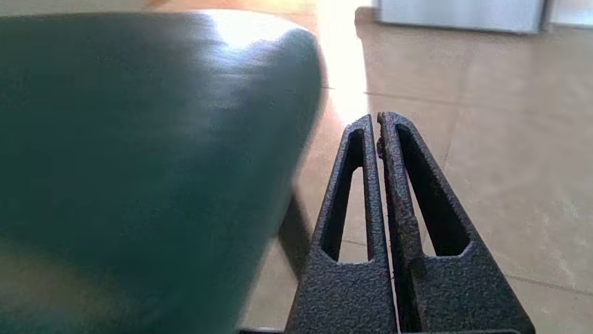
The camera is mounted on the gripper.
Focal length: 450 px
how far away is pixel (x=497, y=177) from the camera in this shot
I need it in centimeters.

103.1 cm, roughly.

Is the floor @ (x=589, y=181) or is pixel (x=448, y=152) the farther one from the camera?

I think pixel (x=448, y=152).

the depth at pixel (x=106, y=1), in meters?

I'd say 0.727 m.

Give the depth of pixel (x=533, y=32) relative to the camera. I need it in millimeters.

Looks like 1562 mm.

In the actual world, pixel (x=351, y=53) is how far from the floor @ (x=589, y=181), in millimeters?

My estimate is 926 mm.

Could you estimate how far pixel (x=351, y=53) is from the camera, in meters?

Around 1.626 m.

